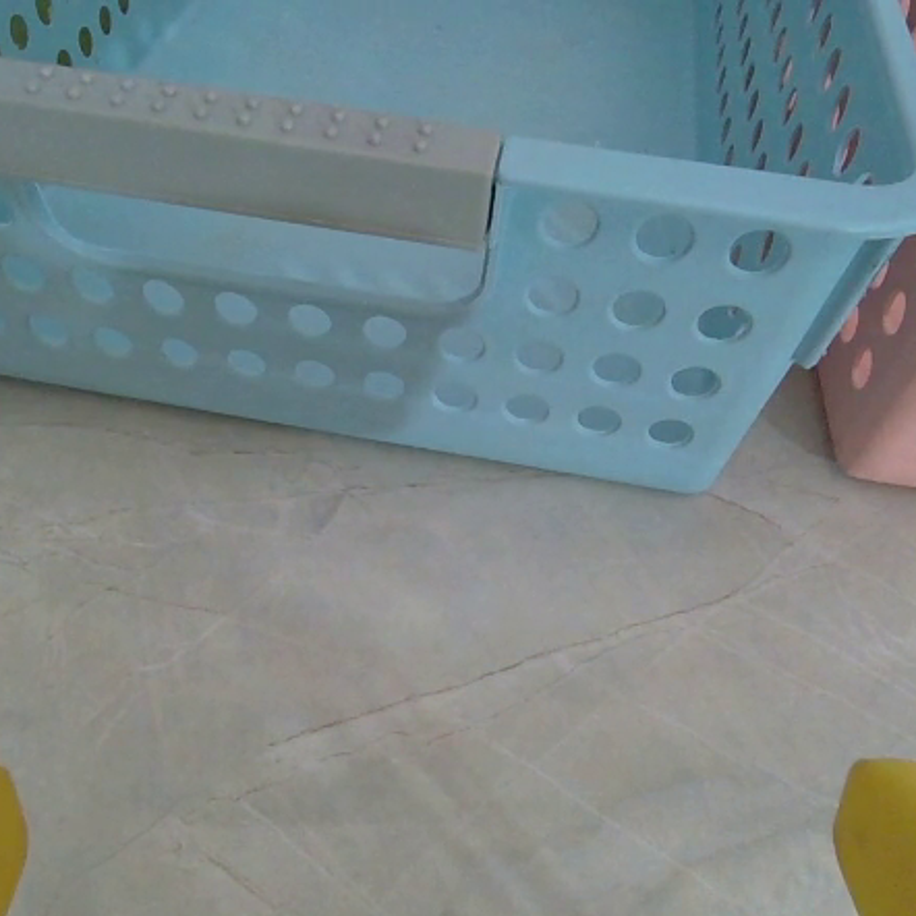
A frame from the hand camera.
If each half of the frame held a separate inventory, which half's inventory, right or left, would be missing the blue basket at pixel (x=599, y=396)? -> left
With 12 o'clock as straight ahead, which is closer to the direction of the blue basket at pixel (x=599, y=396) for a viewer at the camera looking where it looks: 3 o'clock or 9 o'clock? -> 3 o'clock
